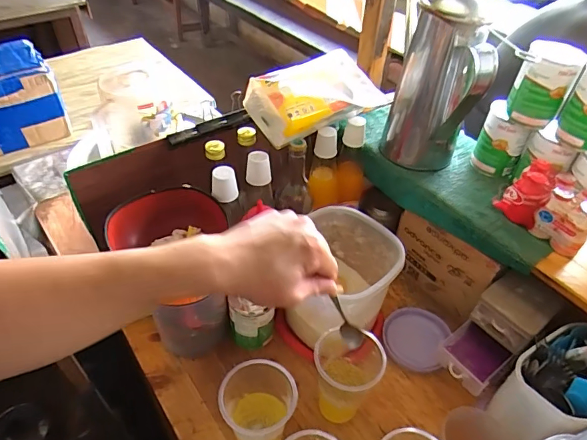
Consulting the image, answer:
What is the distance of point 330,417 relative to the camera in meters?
0.644

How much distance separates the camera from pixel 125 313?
37.4cm

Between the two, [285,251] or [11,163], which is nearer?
[285,251]

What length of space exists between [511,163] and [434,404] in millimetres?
407

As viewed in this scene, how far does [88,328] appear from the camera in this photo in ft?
1.219

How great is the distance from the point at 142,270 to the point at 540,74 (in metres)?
0.581

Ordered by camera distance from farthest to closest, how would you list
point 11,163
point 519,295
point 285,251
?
point 11,163, point 519,295, point 285,251

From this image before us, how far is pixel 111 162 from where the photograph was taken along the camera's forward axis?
65.0 centimetres

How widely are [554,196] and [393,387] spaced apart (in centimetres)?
37.3

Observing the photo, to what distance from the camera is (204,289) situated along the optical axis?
14.82 inches

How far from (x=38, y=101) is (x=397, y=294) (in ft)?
3.587

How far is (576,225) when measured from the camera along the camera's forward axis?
0.577 metres

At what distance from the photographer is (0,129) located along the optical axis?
1209mm

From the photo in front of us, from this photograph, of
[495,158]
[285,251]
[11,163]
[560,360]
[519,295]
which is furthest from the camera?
[11,163]

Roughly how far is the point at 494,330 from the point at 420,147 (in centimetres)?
31.6

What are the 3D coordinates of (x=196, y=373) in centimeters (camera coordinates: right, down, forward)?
(-15.5, 24.5, 69.4)

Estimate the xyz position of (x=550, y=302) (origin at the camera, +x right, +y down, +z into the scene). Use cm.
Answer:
(37.5, 12.0, 62.9)

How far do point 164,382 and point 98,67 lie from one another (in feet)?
4.697

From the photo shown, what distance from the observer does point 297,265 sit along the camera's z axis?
0.380 meters

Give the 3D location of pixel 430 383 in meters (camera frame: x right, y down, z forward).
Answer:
(0.223, 0.265, 0.704)

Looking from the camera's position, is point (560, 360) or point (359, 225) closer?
point (560, 360)

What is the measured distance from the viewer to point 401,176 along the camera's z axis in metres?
0.744

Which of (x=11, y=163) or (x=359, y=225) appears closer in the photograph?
(x=359, y=225)
